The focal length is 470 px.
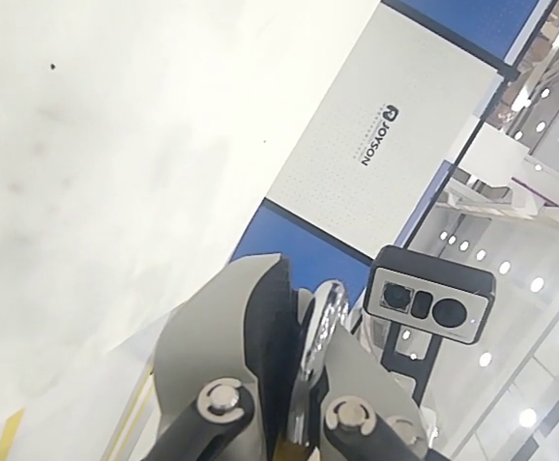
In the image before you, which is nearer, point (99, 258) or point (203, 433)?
point (203, 433)

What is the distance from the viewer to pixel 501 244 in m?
6.894

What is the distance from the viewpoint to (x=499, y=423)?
217.80 inches

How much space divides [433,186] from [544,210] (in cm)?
395.7

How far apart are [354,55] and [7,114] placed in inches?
120.93

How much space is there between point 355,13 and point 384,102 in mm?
2528

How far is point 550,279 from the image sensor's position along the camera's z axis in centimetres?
592.2

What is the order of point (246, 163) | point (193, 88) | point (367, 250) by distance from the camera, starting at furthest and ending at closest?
point (367, 250)
point (246, 163)
point (193, 88)

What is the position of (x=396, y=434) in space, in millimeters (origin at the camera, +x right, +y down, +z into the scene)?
(23, 40, 85)

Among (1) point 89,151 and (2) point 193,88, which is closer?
(1) point 89,151

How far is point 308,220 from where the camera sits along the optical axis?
10.324 ft

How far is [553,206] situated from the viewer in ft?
19.640

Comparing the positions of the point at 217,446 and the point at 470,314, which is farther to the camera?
the point at 470,314

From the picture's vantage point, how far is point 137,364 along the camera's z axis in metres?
3.120

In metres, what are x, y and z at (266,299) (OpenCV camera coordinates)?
(-0.003, 0.016, 0.110)

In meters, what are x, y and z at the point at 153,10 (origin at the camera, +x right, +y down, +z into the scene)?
(-0.052, -0.090, 0.206)

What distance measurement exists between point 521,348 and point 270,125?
21.020 ft

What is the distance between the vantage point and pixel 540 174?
19.006 feet

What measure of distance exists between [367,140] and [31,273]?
9.596ft

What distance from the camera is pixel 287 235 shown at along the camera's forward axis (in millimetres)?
3197

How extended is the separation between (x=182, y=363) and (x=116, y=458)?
427.7cm

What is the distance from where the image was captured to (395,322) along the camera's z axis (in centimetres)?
25.8

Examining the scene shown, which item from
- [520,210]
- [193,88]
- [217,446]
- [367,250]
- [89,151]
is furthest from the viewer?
[520,210]
